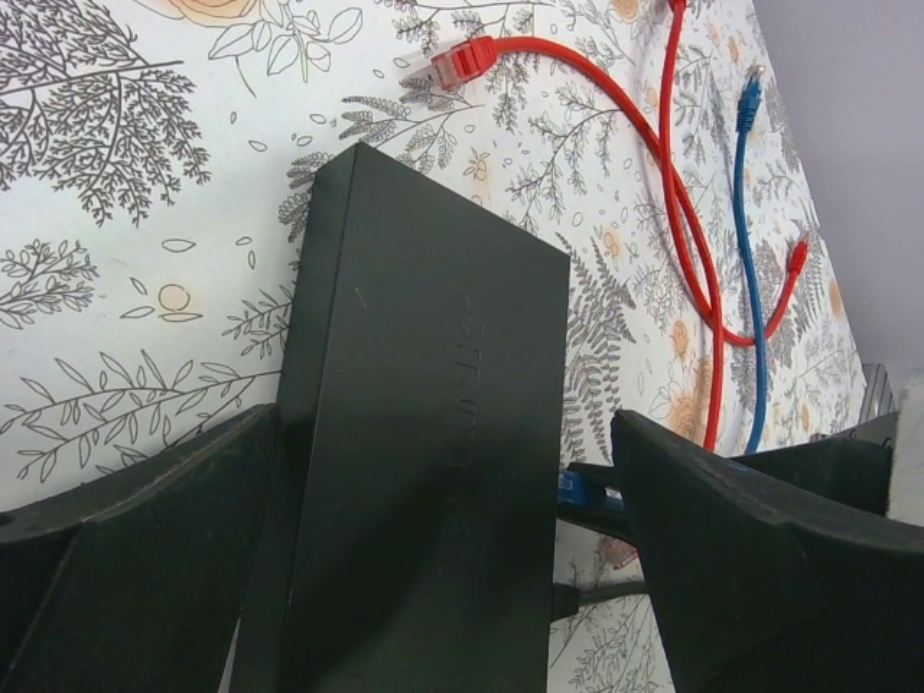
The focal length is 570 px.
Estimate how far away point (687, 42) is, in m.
0.387
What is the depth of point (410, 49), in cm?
21.1
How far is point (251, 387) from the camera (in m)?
0.157
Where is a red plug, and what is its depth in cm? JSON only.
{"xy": [467, 61], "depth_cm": 20.5}
